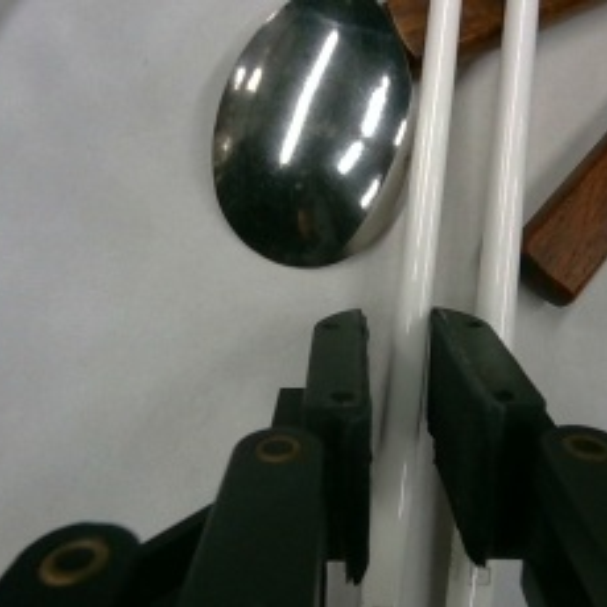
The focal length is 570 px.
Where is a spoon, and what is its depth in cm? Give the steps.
Pixel: (310, 146)
Edge pixels: (216, 114), (407, 140)
Size in pixels = √((407 − 216)² + (140 − 114)²) = 193 px
True size ≈ 3.7 cm
Depth = focal length × true size ÷ size in pixels = 570 × 3.7 ÷ 193 = 10.9 cm
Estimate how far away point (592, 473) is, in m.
0.062
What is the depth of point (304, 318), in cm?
11.3
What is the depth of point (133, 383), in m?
0.107
